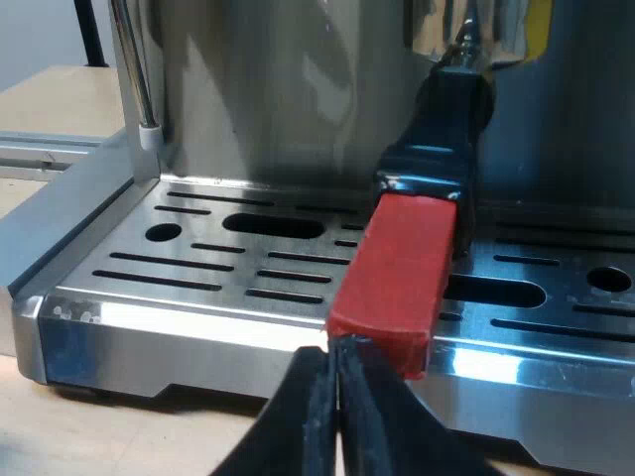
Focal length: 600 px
Find the distance between the drip tray at pixel (x=198, y=248) and the camera. No need to be exact.

~29 cm.

Find the distance between the steam wand at pixel (x=133, y=68) and the camera. No need to be exact.

~32 cm.

Find the distance between the spot at (x=235, y=250) and the camera. No need to be exact.

~28 cm.

Find the distance between the spot at (x=7, y=167) and the camera. No need to be exact.

~48 cm.

Find the distance between the spot at (x=3, y=158) and the camera. No need to be exact.

~48 cm.

Find the distance between the spot at (x=425, y=440) and the camera. No need to be exact.

~8 cm.

What distance is the spot at (x=333, y=88) from the camera at? No need to be exact.

~31 cm.

Quick one: depth of the spot at (x=359, y=96)? No need to be exact.

~31 cm.

